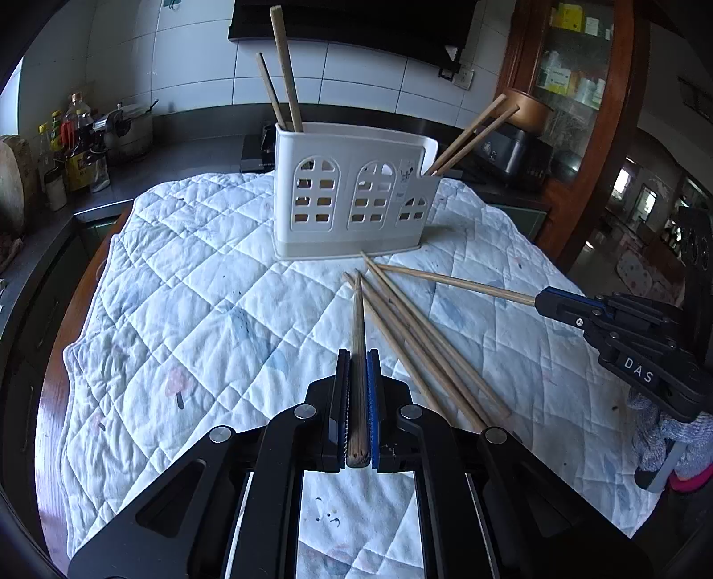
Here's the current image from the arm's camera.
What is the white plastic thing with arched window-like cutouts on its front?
A utensil holder
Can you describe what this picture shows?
Two black grippers hold wooden chopsticks over a table covered with a quilted cloth, with more chopsticks lying on it and standing in a white plastic holder, in a kitchen.
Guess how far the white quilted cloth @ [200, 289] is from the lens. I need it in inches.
~9.7 in
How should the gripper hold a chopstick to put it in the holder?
Grip it firmly and keep it upright
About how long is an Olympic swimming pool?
50 metres
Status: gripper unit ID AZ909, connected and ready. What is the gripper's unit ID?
The gripper's unit ID is AZ909.
